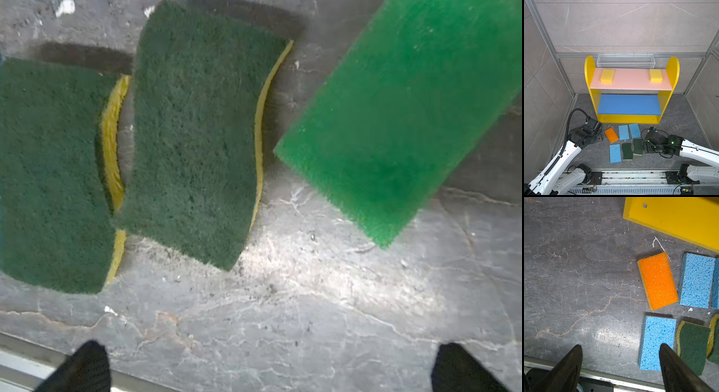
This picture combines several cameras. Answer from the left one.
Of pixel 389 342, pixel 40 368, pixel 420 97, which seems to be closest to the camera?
pixel 420 97

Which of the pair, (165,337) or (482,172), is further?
(165,337)

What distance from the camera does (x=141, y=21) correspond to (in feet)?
0.659

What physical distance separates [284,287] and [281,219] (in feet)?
0.114

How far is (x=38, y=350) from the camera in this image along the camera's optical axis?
0.852ft

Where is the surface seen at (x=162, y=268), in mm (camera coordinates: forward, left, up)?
(228, 56, -37)

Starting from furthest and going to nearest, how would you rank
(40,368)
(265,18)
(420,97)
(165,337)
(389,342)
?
(40,368), (165,337), (389,342), (265,18), (420,97)

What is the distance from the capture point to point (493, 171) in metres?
0.178

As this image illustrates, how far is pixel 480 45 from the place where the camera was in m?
0.150

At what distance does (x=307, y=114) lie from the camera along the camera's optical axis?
6.85 inches

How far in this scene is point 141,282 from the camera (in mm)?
232

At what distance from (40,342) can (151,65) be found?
7.05 inches

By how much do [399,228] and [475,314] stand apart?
0.063 meters

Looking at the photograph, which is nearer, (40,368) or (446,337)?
(446,337)

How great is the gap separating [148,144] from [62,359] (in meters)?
0.149

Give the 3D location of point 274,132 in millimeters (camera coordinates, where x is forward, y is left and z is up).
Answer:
(198, -7, 32)

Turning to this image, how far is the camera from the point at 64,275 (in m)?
0.215

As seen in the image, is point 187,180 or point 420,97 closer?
point 420,97

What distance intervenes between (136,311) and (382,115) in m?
0.172

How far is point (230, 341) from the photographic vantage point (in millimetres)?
227

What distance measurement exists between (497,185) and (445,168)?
0.120ft

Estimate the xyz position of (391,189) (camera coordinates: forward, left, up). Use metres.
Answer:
(0.170, -0.058, 0.003)

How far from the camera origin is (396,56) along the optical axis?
0.519ft
